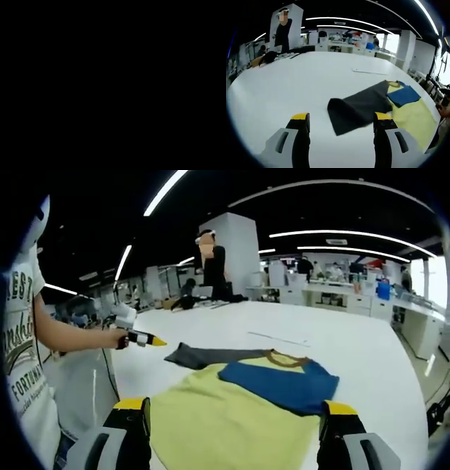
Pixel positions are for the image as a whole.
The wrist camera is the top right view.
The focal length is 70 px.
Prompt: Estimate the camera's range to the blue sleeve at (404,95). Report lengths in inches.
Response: Close to 11 inches.

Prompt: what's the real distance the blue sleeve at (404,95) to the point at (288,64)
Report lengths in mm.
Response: Roughly 831 millimetres.

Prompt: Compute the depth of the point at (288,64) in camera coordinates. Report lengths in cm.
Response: I'd estimate 50 centimetres.

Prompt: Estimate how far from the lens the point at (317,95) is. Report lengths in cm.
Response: I'd say 26 centimetres.

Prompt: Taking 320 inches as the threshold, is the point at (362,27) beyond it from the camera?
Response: no

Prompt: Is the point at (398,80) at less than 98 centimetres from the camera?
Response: yes

